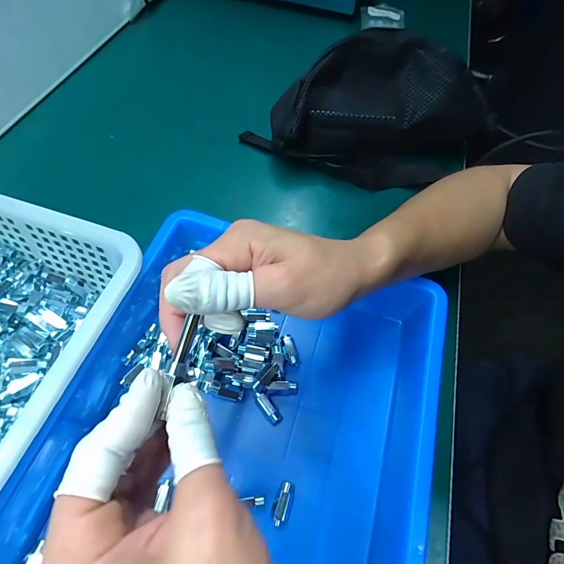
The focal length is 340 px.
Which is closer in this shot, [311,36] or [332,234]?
[332,234]

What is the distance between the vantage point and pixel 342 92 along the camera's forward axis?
15.18 inches

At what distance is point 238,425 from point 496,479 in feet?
0.98

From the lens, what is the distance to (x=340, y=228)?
1.263 feet

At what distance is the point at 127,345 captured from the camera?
277 millimetres

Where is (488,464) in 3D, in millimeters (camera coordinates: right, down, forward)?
(229, 203, 375)

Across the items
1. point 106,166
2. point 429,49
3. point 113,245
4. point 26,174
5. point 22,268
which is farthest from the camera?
point 106,166

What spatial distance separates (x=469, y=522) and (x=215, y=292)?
39.4 centimetres

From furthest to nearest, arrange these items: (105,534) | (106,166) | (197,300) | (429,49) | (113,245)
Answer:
(106,166), (429,49), (113,245), (197,300), (105,534)

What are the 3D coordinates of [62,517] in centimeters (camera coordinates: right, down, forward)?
(-7.6, 8.1, 11.7)

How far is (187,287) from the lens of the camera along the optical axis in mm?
161

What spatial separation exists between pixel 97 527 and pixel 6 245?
0.913ft

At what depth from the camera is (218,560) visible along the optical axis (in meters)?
0.12

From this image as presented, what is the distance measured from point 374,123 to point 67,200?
0.88 meters

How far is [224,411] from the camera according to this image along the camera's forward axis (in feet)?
0.90

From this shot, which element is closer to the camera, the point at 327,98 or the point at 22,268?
the point at 22,268

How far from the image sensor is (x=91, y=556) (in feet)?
0.37

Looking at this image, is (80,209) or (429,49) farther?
(80,209)

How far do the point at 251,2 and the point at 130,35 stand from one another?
0.25 m

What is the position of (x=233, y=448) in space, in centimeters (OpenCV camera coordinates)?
(-3.8, 13.0, 26.4)

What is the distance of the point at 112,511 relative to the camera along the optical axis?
12.7 cm

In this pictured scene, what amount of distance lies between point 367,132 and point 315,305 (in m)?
0.30

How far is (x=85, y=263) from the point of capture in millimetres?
288
